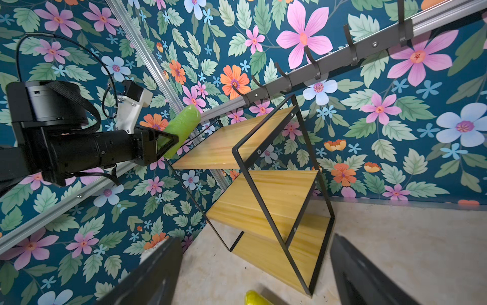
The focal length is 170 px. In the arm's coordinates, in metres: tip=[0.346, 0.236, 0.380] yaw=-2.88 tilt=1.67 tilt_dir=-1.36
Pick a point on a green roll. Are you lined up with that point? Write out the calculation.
Green roll: at (183, 124)
Spot straight below the gripper: below the picture
Error right in the picture ≈ -0.125 m
Error up in the picture ≈ 0.272 m
Picture right, in the arm's axes = (cos(yaw), sin(yaw)) = (cos(-2.88), sin(-2.88)) = (-0.966, -0.259)
Picture up, in the arm's axes = (-sin(yaw), cos(yaw)) = (0.259, -0.966)
Move = error right * picture right + error up * picture up = -0.125 * (-0.966, -0.259) + 0.272 * (0.259, -0.966) = (0.191, -0.230) m
Target = tip + move = (0.346, 0.236) + (0.191, -0.230) = (0.537, 0.006) m
Distance to move = sqrt(0.191^2 + (-0.230)^2) = 0.299 m
Lined up (within 0.02 m)? 0.299 >= 0.02, so no
